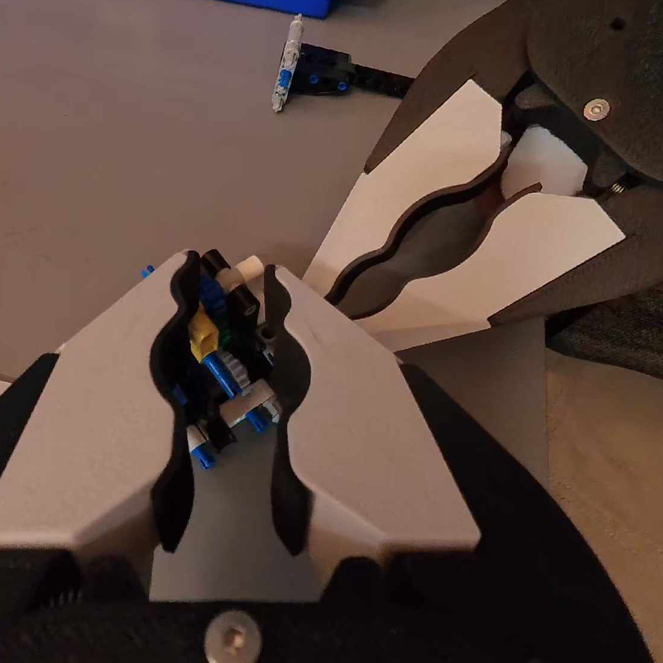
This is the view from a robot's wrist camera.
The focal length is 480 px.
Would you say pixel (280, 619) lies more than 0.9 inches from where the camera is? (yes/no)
yes
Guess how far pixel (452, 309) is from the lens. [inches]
6.2 inches
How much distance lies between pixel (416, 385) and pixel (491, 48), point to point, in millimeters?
116 millimeters
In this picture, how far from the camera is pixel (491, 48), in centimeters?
15.3 centimeters
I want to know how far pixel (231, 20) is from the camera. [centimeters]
28.6 centimeters
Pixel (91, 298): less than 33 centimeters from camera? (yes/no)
yes
